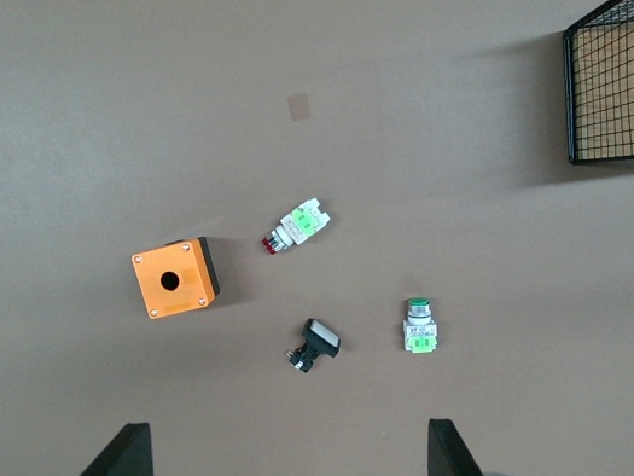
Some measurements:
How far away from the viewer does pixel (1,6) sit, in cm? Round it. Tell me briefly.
The distance between the lens and pixel (1,6) is 56 cm.
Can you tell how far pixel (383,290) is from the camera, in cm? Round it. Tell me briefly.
Pixel (383,290) sits 59 cm from the camera.
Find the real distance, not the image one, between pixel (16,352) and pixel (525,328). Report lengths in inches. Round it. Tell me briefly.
Between pixel (16,352) and pixel (525,328), the distance is 26 in.
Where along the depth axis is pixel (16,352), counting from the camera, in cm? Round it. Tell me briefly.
The range from the camera to pixel (16,352) is 61 cm.
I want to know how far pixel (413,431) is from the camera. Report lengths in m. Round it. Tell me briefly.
The distance between the lens and pixel (413,431) is 0.61 m.
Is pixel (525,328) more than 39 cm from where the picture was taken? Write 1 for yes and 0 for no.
1
